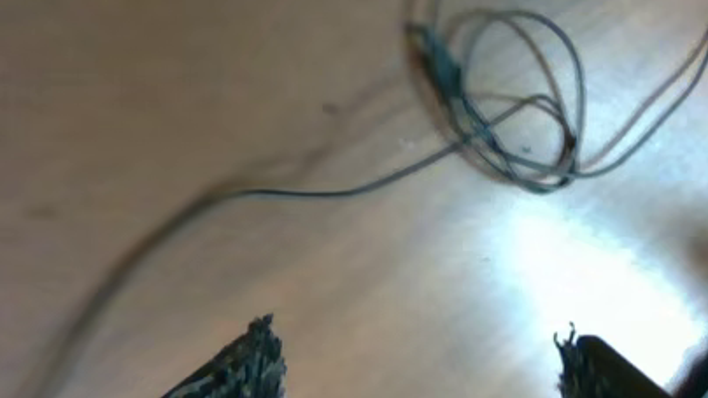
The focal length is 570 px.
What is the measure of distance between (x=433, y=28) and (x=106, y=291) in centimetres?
21.8

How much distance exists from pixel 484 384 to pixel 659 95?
9.80 inches

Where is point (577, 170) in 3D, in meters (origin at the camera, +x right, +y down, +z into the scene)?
(0.156, -0.019, 0.381)

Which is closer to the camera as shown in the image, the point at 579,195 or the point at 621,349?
the point at 579,195

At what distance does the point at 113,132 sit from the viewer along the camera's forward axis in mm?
276

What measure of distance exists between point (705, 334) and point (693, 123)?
185 mm

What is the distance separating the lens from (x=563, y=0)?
355 millimetres

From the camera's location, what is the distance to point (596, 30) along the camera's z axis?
36.9 centimetres

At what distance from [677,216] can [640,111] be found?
0.098m

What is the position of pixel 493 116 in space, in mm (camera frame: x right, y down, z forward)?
(88, -52, 349)

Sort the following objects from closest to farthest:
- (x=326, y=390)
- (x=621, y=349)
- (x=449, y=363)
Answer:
(x=326, y=390) → (x=449, y=363) → (x=621, y=349)

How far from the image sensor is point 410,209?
1.107 feet

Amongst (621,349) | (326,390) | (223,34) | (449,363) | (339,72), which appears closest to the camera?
(223,34)

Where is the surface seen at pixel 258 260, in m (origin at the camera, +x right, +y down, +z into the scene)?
(-0.048, 0.031, 0.310)

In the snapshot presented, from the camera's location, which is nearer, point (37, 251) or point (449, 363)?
point (37, 251)

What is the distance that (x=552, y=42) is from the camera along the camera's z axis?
35.7 centimetres

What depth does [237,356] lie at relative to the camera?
8.6cm

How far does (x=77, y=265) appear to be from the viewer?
0.280 m

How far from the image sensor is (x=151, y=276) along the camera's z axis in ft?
0.959

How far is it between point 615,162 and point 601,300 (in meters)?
0.104

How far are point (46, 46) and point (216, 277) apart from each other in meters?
0.130

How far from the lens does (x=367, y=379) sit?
0.345 m

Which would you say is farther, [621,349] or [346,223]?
[621,349]
